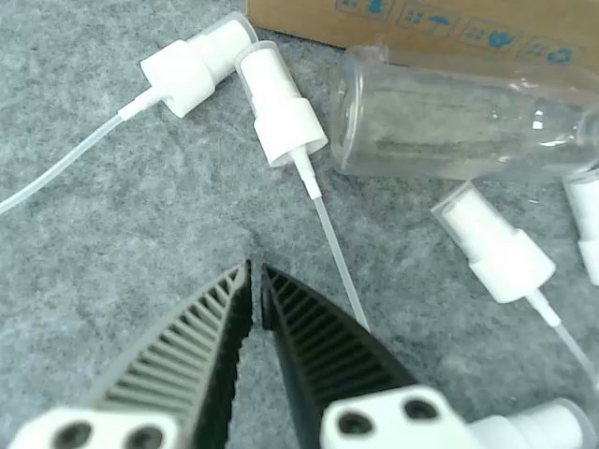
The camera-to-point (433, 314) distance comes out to 0.14 metres.
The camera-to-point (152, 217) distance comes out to 0.15 metres.
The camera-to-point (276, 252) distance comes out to 0.15 metres.
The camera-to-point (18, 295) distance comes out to 0.15 metres.
